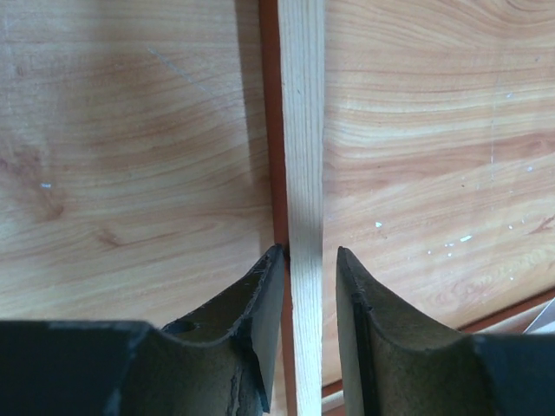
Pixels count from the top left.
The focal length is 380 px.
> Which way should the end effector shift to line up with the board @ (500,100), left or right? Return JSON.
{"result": "right"}
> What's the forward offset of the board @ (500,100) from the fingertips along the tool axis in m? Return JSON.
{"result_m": 0.076}
